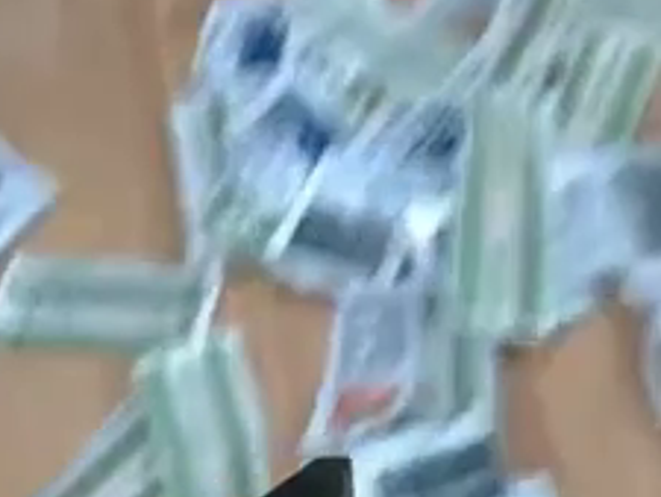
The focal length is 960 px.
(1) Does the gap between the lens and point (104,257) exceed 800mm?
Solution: no
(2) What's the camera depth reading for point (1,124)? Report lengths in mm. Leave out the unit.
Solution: 421
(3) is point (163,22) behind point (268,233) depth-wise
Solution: yes
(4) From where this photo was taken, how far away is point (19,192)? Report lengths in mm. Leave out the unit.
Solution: 394
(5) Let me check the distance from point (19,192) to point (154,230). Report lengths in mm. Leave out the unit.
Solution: 69
